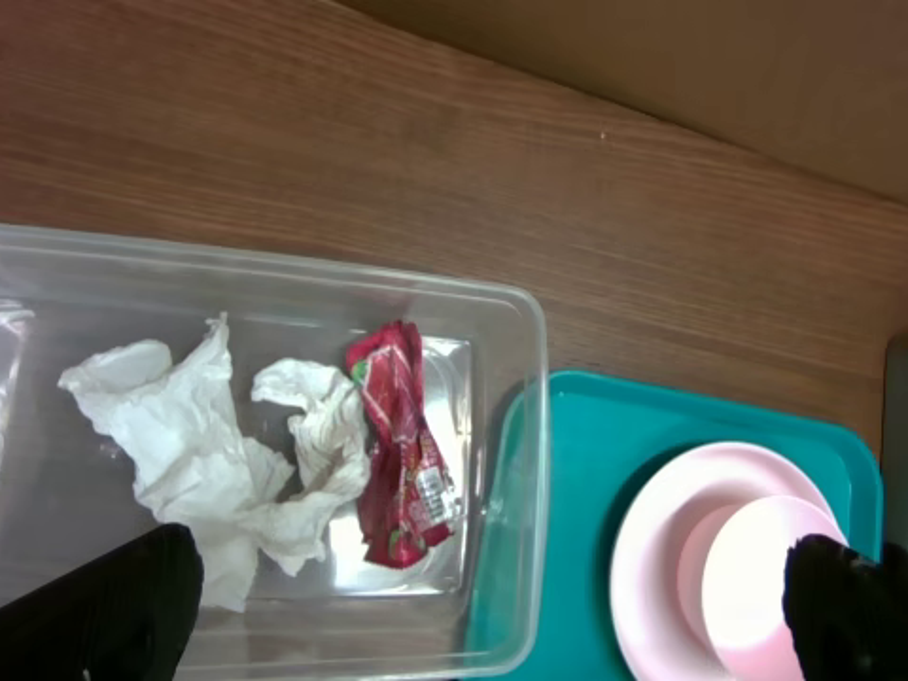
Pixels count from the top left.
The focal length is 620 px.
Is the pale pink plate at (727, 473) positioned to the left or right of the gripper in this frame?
right
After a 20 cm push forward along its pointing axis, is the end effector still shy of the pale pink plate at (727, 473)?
Yes
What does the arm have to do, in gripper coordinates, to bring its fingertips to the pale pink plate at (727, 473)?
Right by 16.2 cm; down by 19.9 cm; forward by 27.4 cm
